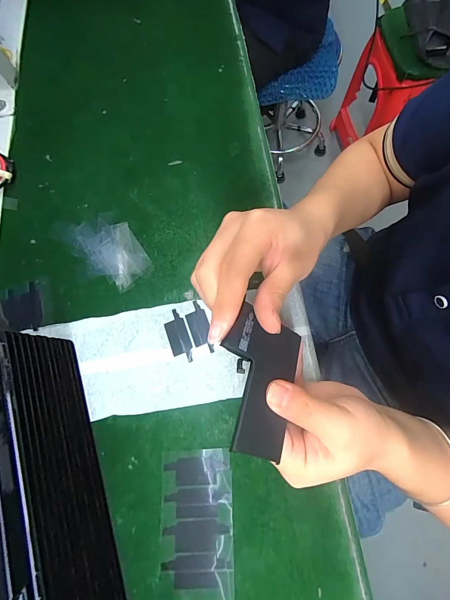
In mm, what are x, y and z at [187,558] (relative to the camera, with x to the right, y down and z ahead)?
(-25, 188, 248)

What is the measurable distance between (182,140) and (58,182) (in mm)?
145

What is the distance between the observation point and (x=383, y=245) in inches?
13.85

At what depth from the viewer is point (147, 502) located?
26.0 centimetres

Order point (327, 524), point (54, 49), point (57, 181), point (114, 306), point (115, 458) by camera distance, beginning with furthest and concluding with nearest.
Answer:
1. point (54, 49)
2. point (57, 181)
3. point (114, 306)
4. point (115, 458)
5. point (327, 524)

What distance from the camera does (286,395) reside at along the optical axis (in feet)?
0.580

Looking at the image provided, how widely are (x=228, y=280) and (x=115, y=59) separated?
15.50 inches

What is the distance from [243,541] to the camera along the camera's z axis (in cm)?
24.4

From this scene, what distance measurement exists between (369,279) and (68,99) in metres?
0.469

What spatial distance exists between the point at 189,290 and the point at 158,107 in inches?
9.31

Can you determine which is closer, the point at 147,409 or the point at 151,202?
the point at 147,409

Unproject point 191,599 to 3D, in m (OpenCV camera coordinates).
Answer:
(-0.021, 0.210, 0.242)

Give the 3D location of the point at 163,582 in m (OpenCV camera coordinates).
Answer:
(-0.042, 0.202, 0.247)

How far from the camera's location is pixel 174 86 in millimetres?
350

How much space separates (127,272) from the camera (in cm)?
30.6

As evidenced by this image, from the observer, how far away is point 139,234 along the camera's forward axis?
31.4cm

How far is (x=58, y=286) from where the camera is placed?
0.312 m

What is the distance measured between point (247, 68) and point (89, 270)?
0.312 meters

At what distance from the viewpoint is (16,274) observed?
12.60 inches

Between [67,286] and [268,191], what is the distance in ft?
0.742

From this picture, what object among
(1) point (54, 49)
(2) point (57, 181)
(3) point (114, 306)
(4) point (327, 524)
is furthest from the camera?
(1) point (54, 49)

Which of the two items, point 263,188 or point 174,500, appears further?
point 263,188

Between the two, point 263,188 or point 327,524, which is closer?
point 327,524
